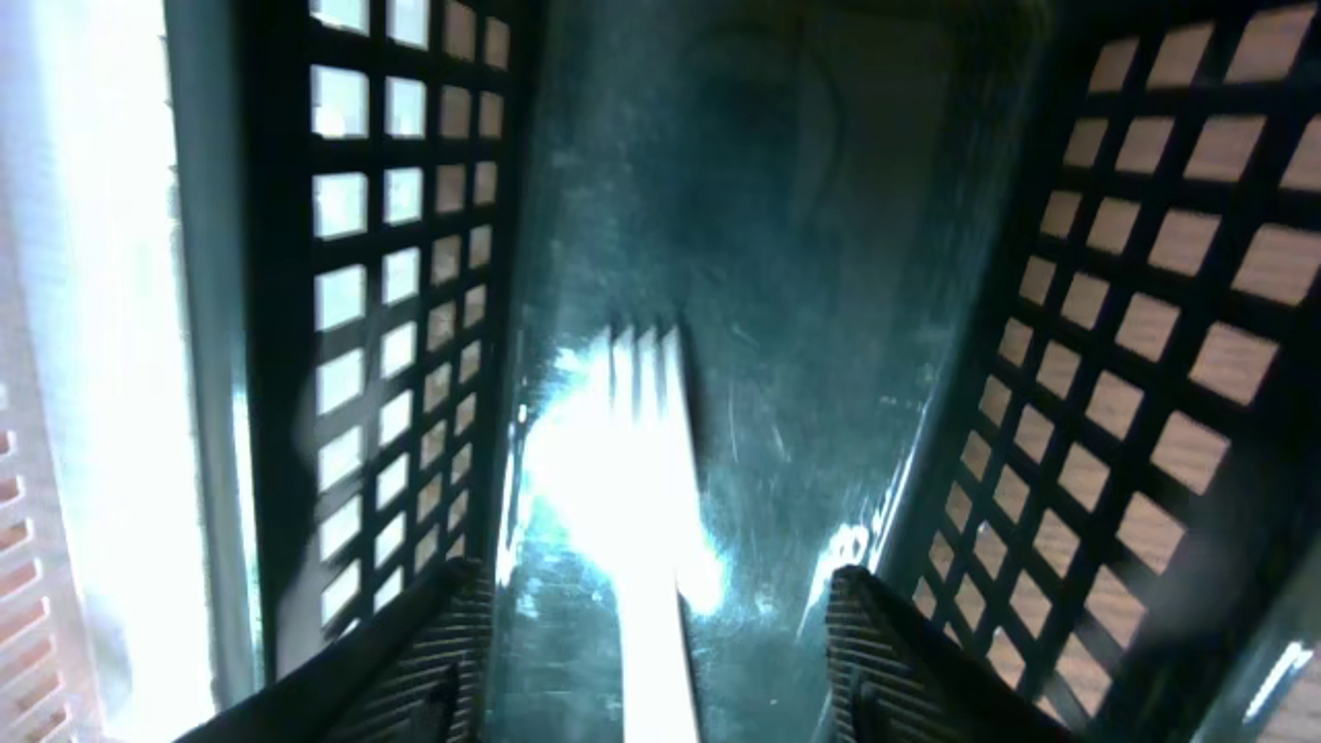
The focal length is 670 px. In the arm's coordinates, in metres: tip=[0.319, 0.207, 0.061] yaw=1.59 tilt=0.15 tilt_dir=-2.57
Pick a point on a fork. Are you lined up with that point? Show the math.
Fork: at (645, 432)
Spot straight below the gripper: (678, 427)
Gap right in the image ≈ -0.008 m
Gap up in the image ≈ -0.002 m
Image right, in the arm's axes = (cos(yaw), sin(yaw)) = (cos(1.59), sin(1.59)) = (-0.019, 1.000)
Image up, in the arm's axes = (-sin(yaw), cos(yaw)) = (-1.000, -0.019)
Move = gap right · image right + gap up · image up = -0.008 · (-0.019, 1.000) + (-0.002) · (-1.000, -0.019) = (0.002, -0.008) m
Target = tip + move = (0.319, 0.207) + (0.002, -0.008) = (0.321, 0.199) m
Length of the move = √(0.002² + (-0.008)²) = 0.008 m
Lined up (within 0.02 m)? 0.008 < 0.02, so yes
